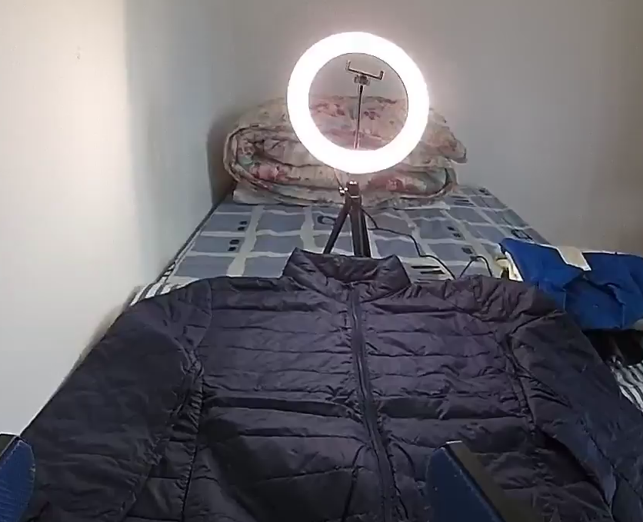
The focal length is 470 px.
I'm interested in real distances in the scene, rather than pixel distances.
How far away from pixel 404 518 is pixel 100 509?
0.959 feet

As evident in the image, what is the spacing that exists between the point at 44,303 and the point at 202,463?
292 mm

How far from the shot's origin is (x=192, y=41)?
1174 mm

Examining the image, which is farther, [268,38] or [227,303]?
[268,38]

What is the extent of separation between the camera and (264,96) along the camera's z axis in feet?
6.166

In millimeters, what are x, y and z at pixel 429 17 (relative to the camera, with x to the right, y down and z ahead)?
(494, -1017, 1767)

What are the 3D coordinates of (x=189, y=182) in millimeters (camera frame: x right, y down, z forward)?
(-344, -213, 1211)

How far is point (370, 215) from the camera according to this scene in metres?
1.414

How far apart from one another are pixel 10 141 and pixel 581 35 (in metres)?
2.208

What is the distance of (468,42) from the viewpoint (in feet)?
5.883

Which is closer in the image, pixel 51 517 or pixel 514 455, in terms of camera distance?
pixel 51 517

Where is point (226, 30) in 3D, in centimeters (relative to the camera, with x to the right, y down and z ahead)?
(-32.1, -88.7, 162.6)

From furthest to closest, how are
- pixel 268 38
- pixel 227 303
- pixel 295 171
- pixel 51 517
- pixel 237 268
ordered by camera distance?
1. pixel 268 38
2. pixel 295 171
3. pixel 237 268
4. pixel 227 303
5. pixel 51 517

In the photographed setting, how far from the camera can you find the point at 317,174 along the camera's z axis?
1466mm

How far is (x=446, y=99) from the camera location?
188.6cm

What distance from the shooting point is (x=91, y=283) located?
2.171ft

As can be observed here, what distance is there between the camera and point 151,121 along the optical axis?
0.909m

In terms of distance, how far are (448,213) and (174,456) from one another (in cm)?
125.6

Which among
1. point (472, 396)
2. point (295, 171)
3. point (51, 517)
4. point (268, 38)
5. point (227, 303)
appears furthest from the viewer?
point (268, 38)

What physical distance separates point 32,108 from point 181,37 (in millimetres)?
715

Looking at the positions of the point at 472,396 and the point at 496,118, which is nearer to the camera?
the point at 472,396

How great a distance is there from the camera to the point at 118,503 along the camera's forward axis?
1.264 feet

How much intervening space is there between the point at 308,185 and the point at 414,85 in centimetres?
66.4
